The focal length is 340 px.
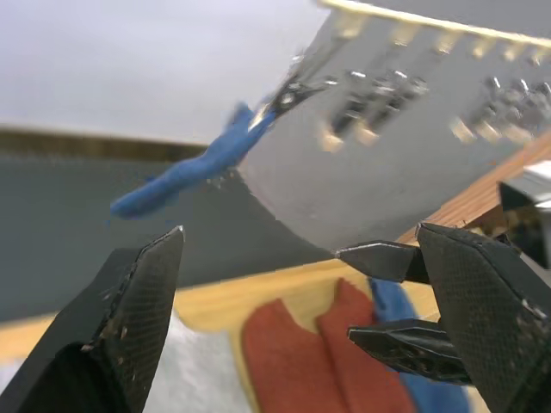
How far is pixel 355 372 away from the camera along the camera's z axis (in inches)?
12.10

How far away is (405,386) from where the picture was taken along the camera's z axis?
1.072ft

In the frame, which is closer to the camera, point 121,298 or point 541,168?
point 121,298

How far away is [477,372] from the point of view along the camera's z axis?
0.074m

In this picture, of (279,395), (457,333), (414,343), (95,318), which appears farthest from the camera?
(279,395)

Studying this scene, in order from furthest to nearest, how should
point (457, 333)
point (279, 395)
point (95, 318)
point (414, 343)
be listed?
point (279, 395)
point (414, 343)
point (457, 333)
point (95, 318)

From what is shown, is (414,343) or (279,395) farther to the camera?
(279,395)

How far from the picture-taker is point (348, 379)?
30.0 centimetres

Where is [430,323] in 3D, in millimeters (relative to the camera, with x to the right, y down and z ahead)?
(72, 55, 154)

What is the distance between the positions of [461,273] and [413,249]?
12.3cm

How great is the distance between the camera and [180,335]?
24.8cm

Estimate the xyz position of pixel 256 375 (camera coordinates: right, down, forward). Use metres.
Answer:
(-0.015, 0.135, 0.264)

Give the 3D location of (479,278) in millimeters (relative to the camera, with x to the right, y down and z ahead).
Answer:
(46, 16, 74)

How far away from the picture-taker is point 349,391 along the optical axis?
0.966 ft

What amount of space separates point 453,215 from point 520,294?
1.787ft

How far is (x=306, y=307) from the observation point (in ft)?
1.079

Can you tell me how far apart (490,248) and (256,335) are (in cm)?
23.9

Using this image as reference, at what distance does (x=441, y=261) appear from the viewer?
0.308ft

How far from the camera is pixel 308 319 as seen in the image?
322 mm

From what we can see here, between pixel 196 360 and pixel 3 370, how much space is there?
0.115 m

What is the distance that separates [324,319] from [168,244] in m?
0.263

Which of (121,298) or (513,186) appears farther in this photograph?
(513,186)

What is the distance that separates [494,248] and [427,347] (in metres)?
0.092
